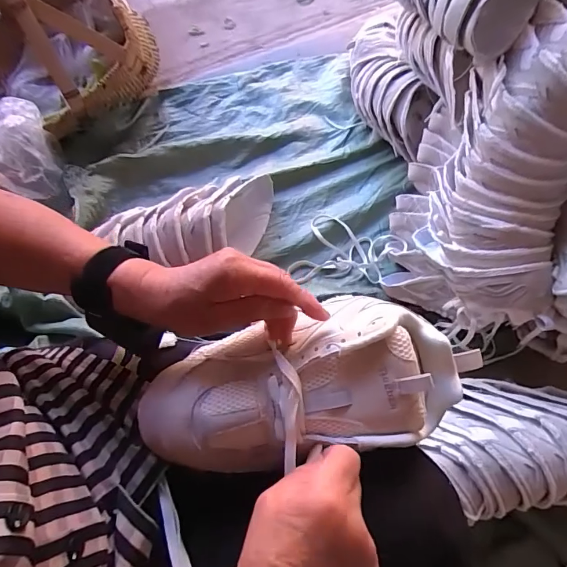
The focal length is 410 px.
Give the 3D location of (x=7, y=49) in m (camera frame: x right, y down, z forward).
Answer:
(-0.661, -0.561, 0.993)

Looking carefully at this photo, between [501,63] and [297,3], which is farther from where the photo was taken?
[297,3]

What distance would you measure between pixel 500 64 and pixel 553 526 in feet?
2.233

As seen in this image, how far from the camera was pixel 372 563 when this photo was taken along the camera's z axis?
0.810 feet

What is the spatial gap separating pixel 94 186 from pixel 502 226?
77.7 cm

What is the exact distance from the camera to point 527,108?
1.732ft

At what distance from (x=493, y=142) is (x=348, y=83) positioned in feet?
1.989

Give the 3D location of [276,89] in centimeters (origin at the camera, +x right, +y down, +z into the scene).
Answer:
(-1.7, -50.0, 106.7)

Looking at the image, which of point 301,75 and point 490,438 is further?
point 301,75

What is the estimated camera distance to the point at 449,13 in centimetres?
56.7

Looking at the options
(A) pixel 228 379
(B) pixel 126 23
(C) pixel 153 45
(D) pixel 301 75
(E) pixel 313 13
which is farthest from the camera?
(E) pixel 313 13

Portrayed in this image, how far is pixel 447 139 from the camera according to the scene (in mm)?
773

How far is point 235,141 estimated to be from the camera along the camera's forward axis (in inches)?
37.86

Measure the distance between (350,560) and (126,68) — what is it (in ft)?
3.202

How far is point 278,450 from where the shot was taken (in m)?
0.332

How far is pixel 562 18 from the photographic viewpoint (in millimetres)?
534

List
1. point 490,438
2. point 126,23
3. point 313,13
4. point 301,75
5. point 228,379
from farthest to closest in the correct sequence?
point 313,13, point 301,75, point 126,23, point 490,438, point 228,379

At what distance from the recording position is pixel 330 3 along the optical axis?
1249 millimetres

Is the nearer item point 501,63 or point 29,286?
point 29,286

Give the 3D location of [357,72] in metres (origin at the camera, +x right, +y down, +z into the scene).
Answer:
(0.176, -0.499, 0.980)

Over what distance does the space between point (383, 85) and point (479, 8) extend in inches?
13.88

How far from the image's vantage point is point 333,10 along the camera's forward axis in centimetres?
124.1

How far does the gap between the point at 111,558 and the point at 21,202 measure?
28.0cm
